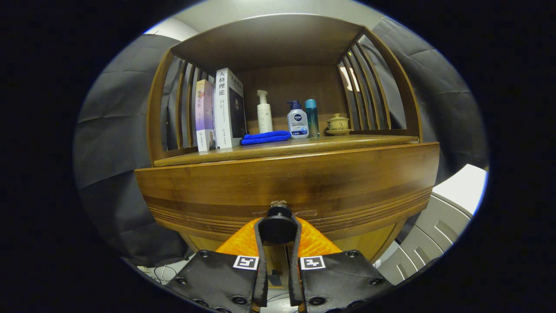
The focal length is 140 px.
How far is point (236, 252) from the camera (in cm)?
7.6
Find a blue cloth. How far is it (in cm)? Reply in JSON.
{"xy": [280, 135], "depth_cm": 38.6}
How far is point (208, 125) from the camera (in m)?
0.345
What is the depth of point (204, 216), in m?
0.183
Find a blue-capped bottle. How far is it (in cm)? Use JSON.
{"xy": [309, 103], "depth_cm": 41.0}
